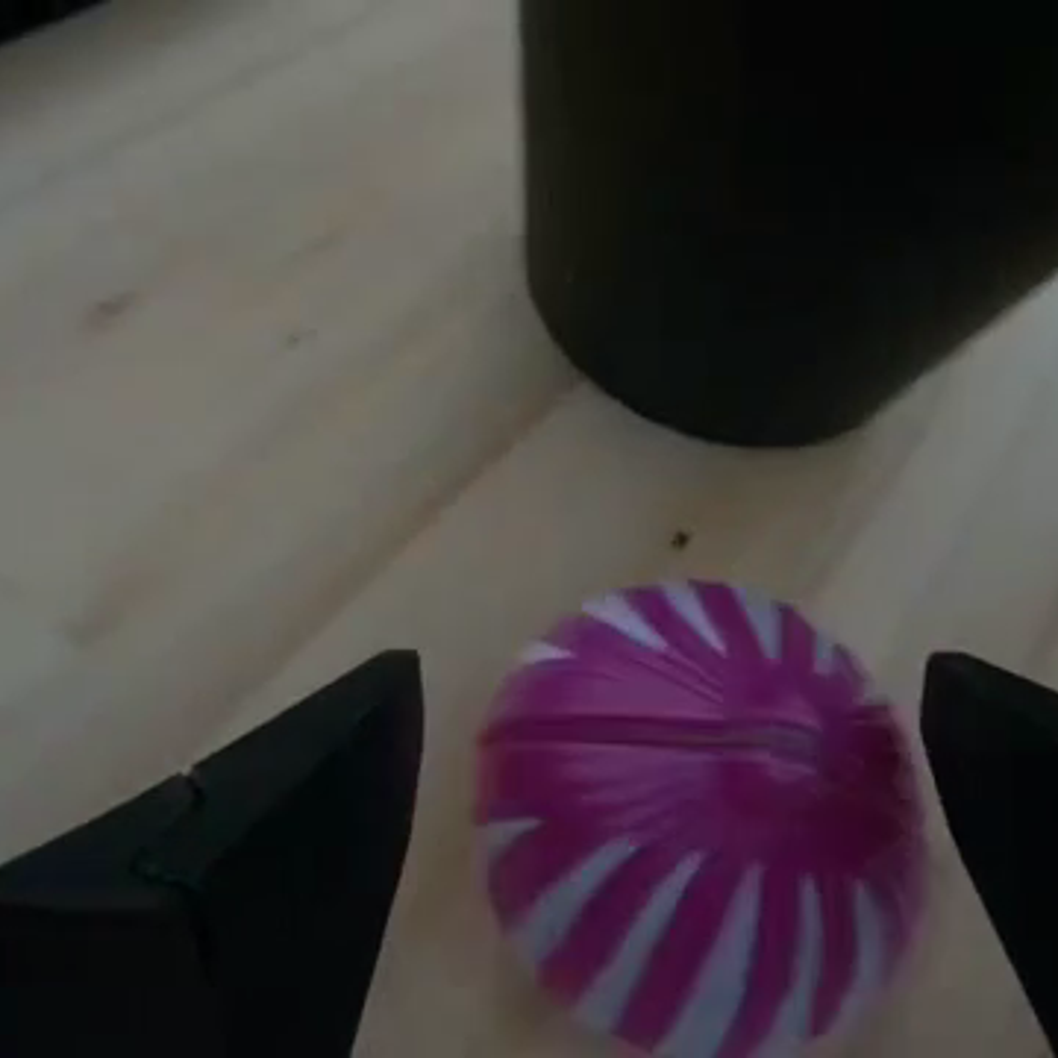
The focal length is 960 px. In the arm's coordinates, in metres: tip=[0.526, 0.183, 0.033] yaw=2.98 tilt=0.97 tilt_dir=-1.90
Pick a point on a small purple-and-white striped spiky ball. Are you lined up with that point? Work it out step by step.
Small purple-and-white striped spiky ball: pixel (700, 809)
Where the gripper would land if lowered straight down: (675, 703)
Gap right in the picture ≈ -0.001 m
Gap up in the picture ≈ -0.014 m
Picture right, in the arm's axes = (cos(yaw), sin(yaw)) = (cos(2.98), sin(2.98)) = (-0.987, 0.161)
Picture up, in the arm's axes = (-sin(yaw), cos(yaw)) = (-0.161, -0.987)
Move = gap right · picture right + gap up · picture up = -0.001 · (-0.987, 0.161) + (-0.014) · (-0.161, -0.987) = (0.003, 0.014) m
Target = tip + move = (0.526, 0.183) + (0.003, 0.014) = (0.529, 0.197) m
Length of the move = √(0.003² + 0.014²) = 0.014 m
Lined up (within 0.02 m)? 0.014 < 0.02, so yes
